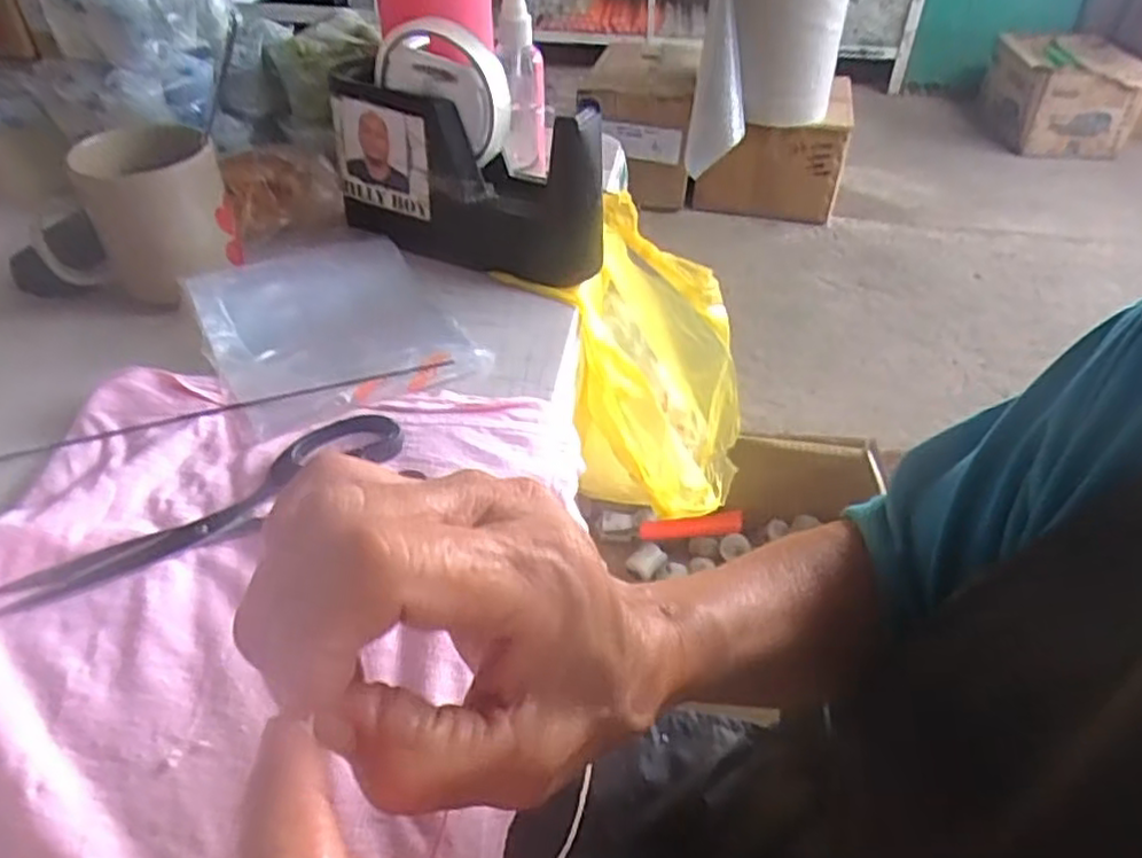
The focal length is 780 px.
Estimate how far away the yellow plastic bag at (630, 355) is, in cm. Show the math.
Edge pixels: (603, 199), (724, 504)
Real span ≈ 22.0 cm
Span in pixels = √((724 − 603)² + (504 − 199)²) = 328 px
Depth = focal length × real span ÷ span in pixels = 780 × 22.0 ÷ 328 = 52.3 cm
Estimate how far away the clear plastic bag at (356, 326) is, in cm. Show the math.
Edge pixels: (184, 284), (489, 364)
Real span ≈ 18.0 cm
Span in pixels = √((489 − 184)² + (364 − 284)²) = 315 px
Depth = focal length × real span ÷ span in pixels = 780 × 18.0 ÷ 315 = 44.6 cm
